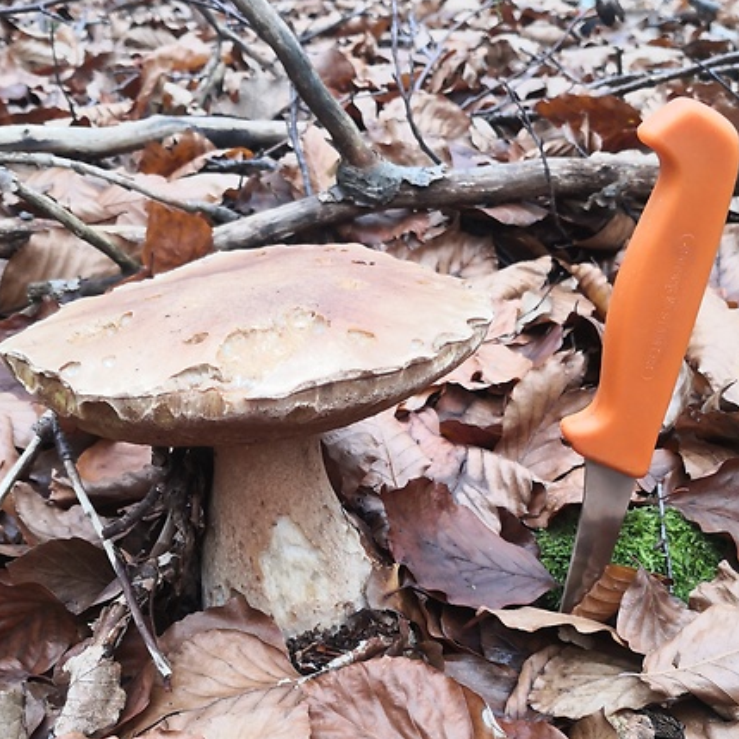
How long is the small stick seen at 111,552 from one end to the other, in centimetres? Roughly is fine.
10 centimetres

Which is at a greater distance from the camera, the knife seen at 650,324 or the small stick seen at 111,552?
the small stick

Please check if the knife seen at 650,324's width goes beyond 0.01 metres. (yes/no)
yes

